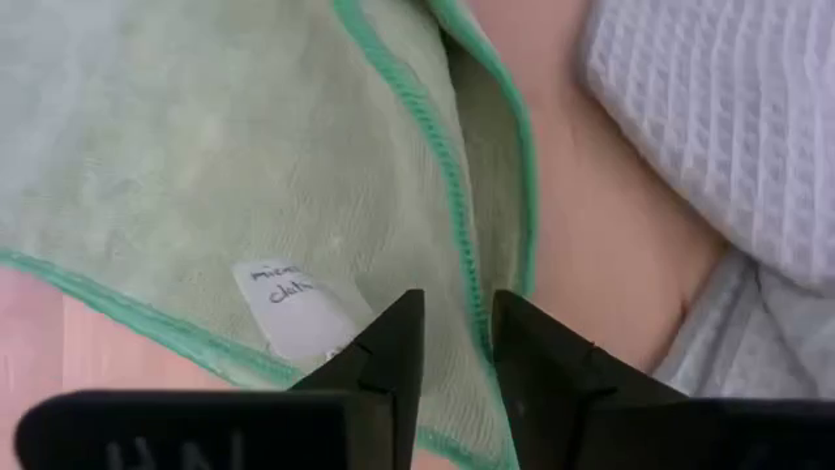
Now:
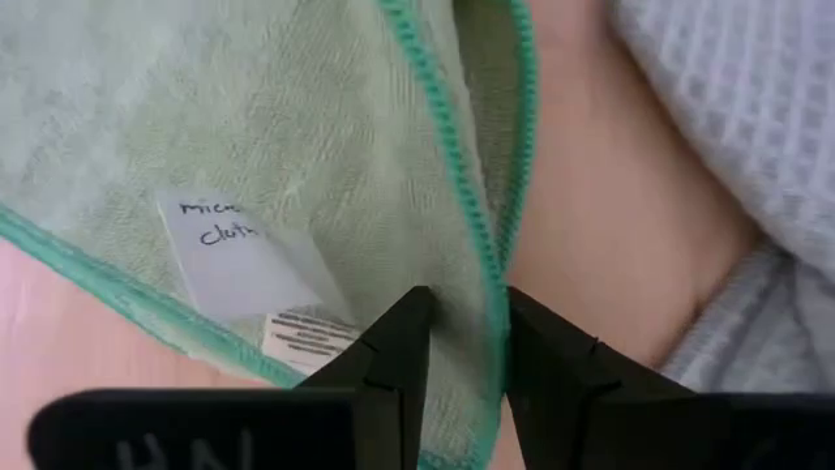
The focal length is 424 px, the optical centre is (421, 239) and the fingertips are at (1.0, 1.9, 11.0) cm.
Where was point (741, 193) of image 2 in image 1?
[707, 213]
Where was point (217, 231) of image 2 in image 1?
[281, 290]
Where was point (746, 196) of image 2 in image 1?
[711, 213]
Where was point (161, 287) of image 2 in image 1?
[231, 337]
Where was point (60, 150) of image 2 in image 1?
[130, 227]
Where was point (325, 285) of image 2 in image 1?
[365, 318]
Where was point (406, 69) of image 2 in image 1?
[421, 139]
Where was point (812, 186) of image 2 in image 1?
[758, 201]
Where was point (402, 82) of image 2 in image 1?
[419, 150]
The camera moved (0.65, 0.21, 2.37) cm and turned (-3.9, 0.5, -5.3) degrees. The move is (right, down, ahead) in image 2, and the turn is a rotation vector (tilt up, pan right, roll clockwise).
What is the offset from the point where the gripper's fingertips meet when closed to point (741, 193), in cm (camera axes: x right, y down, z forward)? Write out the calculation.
In image 1: (707, 213)
Lens distortion: small
Without the rotation = (707, 213) rotated by (3.9, -0.5, 5.3) degrees = (705, 211)
Shift in x = 705 − 741 = -36 px
Pixels from centre = 705 − 421 = 284 px
Depth = (focal length × move right − pixels from centre × move ahead) ÷ shift = (424 × 0.65 − 284 × 2.37) ÷ (-36) = (275.6 − 673.08) ÷ (-36) = -397.48 ÷ (-36) = 11.0 cm
Right of the camera = (x − centre x) × depth ÷ focal length = (741 − 421) × 11.0 ÷ 424 = 8.3 cm
Down from the camera = (y − centre y) × depth ÷ focal length = (193 − 239) × 11.0 ÷ 424 = -1.2 cm
From the fingertips = (right, down, depth) − fingertips = (8.3, -1.2, 11.0) − (1.0, 1.9, 11.0) = (7.3, -3.1, 0.0) cm
Would the fingertips close on that exact spot? no
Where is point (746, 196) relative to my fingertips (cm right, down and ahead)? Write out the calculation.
In image 1: (711, 213)
Lens distortion: small
Without the rotation = (711, 213) rotated by (3.9, -0.5, 5.3) degrees = (709, 211)
Shift in x = 709 − 746 = -37 px
Pixels from centre = 709 − 421 = 288 px
Depth = (focal length × move right − pixels from centre × move ahead) ÷ shift = (424 × 0.65 − 288 × 2.37) ÷ (-37) = (275.6 − 682.56) ÷ (-37) = -406.96 ÷ (-37) = 11.0 cm
Right of the camera ≈ 8.6 cm
Down from the camera ≈ -1.1 cm
From the fingertips = (right, down, depth) − fingertips = (8.6, -1.1, 11.0) − (1.0, 1.9, 11.0) = (7.6, -3.0, 0.0) cm
Would the fingertips close on that exact spot? no
